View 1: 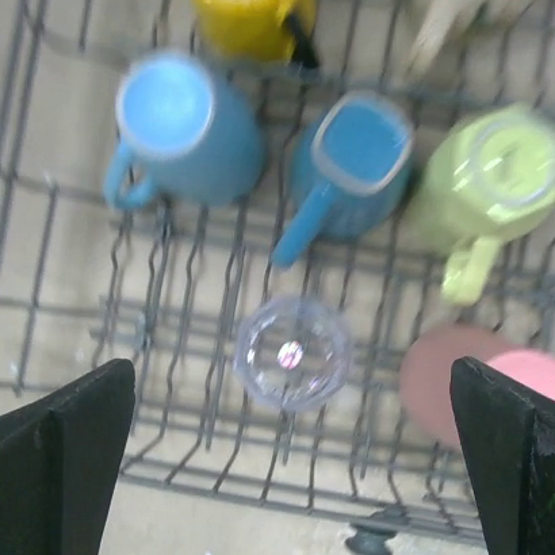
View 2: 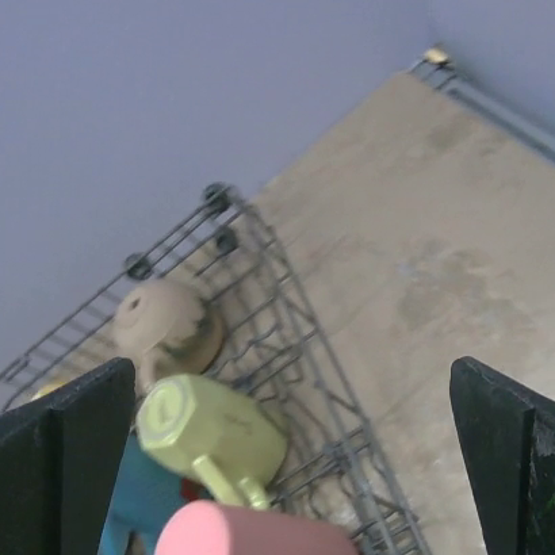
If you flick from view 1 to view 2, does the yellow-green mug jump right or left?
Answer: left
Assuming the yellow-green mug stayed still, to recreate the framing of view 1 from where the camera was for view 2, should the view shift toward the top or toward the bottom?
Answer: toward the bottom
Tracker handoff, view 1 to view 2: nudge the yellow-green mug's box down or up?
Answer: down
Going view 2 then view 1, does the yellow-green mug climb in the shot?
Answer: yes
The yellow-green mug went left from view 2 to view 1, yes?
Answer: no
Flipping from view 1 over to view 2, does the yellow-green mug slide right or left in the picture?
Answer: left
